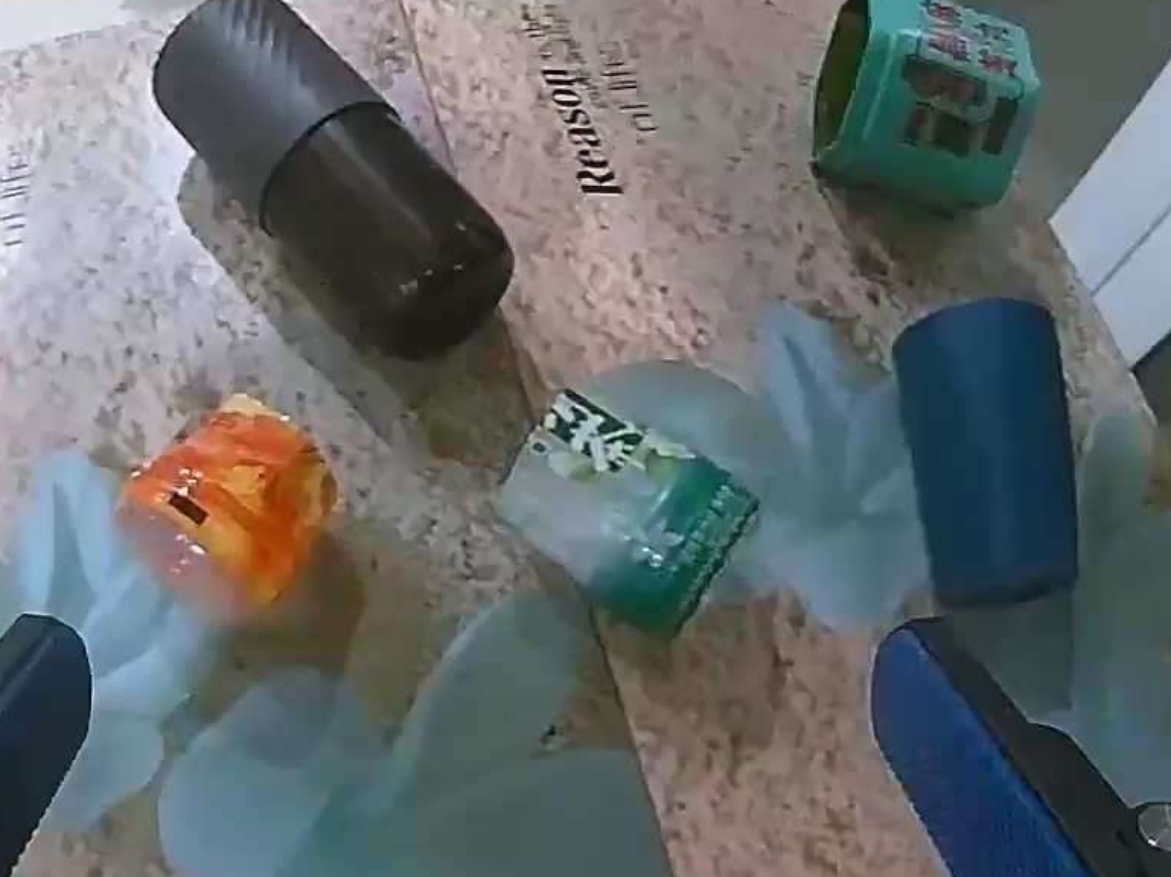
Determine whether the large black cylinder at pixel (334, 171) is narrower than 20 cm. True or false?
True.
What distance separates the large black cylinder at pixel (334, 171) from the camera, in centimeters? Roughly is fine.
35 cm.
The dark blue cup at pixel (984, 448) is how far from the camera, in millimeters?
328 mm.
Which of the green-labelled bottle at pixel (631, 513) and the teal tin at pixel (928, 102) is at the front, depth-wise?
The green-labelled bottle.
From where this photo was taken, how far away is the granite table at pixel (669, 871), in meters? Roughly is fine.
0.29 m.
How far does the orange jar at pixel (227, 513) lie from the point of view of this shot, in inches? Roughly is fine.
11 in.
